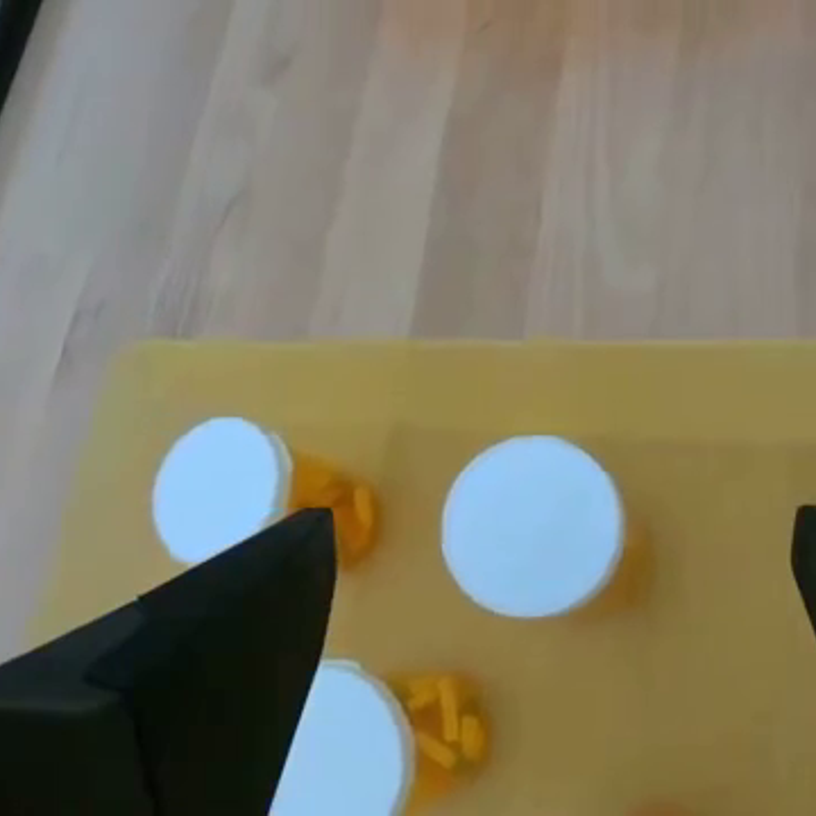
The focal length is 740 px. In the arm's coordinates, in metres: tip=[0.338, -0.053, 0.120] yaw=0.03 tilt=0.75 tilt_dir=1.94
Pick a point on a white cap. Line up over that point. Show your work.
White cap: pixel (533, 522)
Spot straight below the gripper: (663, 613)
Offset right in the image ~ -0.023 m
Offset up in the image ~ 0.017 m
Image right, in the arm's axes = (cos(yaw), sin(yaw)) = (cos(0.03), sin(0.03)) = (1.000, 0.030)
Image up, in the arm's axes = (-sin(yaw), cos(yaw)) = (-0.030, 1.000)
Move = offset right * image right + offset up * image up = -0.023 * (1.000, 0.030) + 0.017 * (-0.030, 1.000) = (-0.024, 0.016) m
Target = tip + move = (0.338, -0.053) + (-0.024, 0.016) = (0.314, -0.037) m
Length of the move = sqrt((-0.024)**2 + 0.016**2) = 0.029 m
Lined up to begin with (within 0.02 m)? 0.029 >= 0.02, so no
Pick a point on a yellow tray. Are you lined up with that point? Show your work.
Yellow tray: pixel (665, 701)
Spot straight below the gripper: (663, 613)
Offset right in the image ~ -0.002 m
Offset up in the image ~ -0.026 m
Image right, in the arm's axes = (cos(yaw), sin(yaw)) = (cos(0.03), sin(0.03)) = (1.000, 0.030)
Image up, in the arm's axes = (-sin(yaw), cos(yaw)) = (-0.030, 1.000)
Move = offset right * image right + offset up * image up = -0.002 * (1.000, 0.030) + (-0.026) * (-0.030, 1.000) = (-0.001, -0.026) m
Target = tip + move = (0.338, -0.053) + (-0.001, -0.026) = (0.337, -0.079) m
Length of the move = sqrt((-0.001)**2 + (-0.026)**2) = 0.026 m
Lined up (within 0.02 m)? 0.026 >= 0.02, so no
